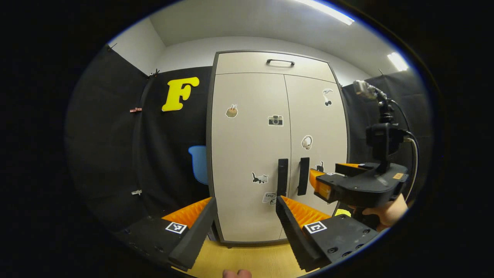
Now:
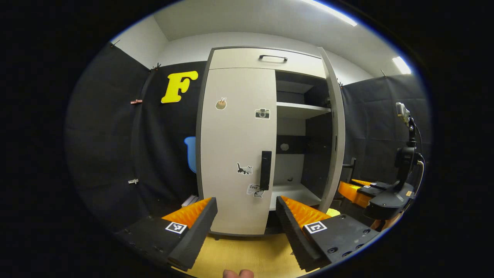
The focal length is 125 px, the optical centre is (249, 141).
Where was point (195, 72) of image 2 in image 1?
[196, 78]
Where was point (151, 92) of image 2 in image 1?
[150, 100]
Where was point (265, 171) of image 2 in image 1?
[282, 179]
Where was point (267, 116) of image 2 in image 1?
[280, 122]
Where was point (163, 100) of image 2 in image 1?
[163, 108]
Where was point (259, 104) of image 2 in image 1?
[271, 111]
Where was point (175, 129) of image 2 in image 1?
[178, 138]
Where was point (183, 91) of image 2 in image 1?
[184, 98]
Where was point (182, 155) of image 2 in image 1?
[186, 165]
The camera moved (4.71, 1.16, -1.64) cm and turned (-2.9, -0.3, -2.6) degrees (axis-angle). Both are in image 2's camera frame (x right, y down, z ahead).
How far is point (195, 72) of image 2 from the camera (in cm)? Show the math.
Match in image 1: (196, 78)
Lens distortion: too large to triangulate
Depth by eye: about 76.7 cm
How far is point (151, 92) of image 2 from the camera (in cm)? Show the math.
Match in image 1: (150, 100)
Lens distortion: too large to triangulate
Depth by eye: about 68.1 cm
